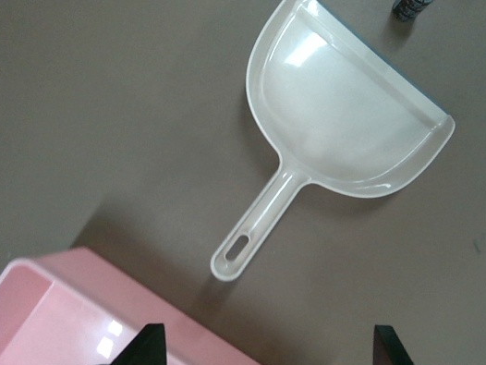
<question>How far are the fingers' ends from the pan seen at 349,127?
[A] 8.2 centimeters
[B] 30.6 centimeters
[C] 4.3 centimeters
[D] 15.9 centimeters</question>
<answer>B</answer>
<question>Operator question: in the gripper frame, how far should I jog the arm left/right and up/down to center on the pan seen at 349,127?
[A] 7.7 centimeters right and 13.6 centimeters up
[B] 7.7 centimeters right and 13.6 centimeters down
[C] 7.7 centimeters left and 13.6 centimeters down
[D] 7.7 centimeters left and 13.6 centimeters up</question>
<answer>A</answer>
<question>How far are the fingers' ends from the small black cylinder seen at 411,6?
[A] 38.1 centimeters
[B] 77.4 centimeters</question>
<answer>A</answer>
